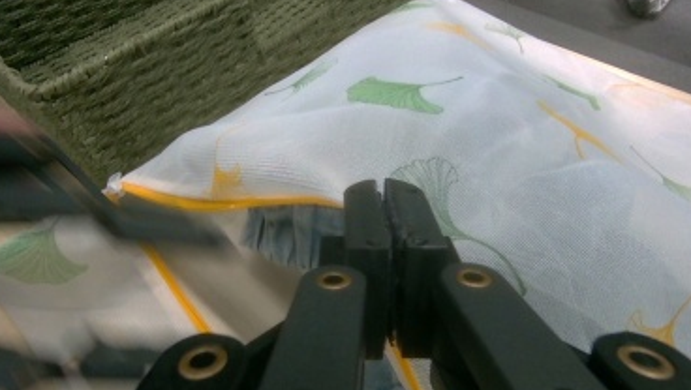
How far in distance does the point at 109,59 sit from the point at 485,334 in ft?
0.787

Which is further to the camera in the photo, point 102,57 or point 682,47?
point 682,47

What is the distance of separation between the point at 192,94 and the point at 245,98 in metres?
0.046

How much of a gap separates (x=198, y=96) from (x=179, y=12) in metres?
0.242

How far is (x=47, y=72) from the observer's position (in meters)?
0.394

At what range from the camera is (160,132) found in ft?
0.884

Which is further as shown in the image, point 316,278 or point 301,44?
point 301,44

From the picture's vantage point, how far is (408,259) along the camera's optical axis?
7.9 centimetres

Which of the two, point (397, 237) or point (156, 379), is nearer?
point (156, 379)

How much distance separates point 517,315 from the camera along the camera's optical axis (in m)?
0.062

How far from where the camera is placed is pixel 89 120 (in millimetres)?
230

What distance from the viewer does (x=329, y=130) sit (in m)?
0.162

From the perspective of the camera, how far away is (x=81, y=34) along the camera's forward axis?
0.419 m

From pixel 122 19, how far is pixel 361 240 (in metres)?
0.486

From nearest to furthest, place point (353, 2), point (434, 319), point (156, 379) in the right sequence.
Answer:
1. point (156, 379)
2. point (434, 319)
3. point (353, 2)

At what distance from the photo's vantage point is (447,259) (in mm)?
79

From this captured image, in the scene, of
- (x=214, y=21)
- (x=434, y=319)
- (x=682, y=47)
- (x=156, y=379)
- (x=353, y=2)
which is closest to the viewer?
(x=156, y=379)

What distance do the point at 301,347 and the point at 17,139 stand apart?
4.83 inches

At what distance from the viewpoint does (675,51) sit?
4.598ft

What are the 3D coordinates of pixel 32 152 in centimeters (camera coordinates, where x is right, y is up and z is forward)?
(-9.8, 1.3, 12.6)

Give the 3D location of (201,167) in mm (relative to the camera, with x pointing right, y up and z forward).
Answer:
(-59, 11, 167)

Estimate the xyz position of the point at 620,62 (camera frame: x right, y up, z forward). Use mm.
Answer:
(937, 451, 1377)

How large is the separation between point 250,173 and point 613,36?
174.7 cm
